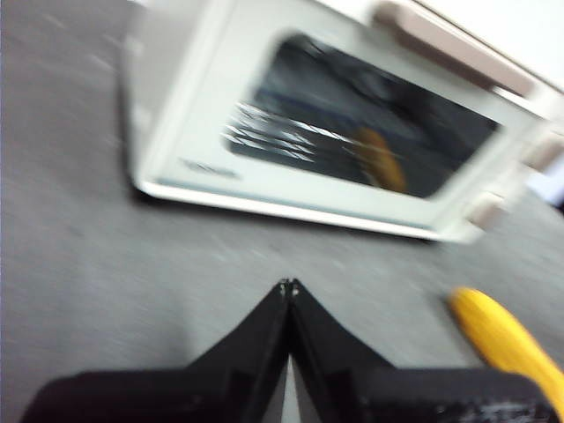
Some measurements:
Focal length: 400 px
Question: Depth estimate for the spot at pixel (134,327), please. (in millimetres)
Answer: It's 214 mm away.

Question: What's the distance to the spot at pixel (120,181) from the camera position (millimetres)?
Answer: The spot at pixel (120,181) sits about 292 mm away.

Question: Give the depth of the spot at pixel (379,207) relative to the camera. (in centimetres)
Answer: 35.7 cm from the camera.

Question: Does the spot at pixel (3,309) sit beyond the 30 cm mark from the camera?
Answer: no

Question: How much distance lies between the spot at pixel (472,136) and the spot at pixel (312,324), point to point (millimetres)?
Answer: Roughly 285 mm.

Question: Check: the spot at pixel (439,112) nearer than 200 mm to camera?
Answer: no

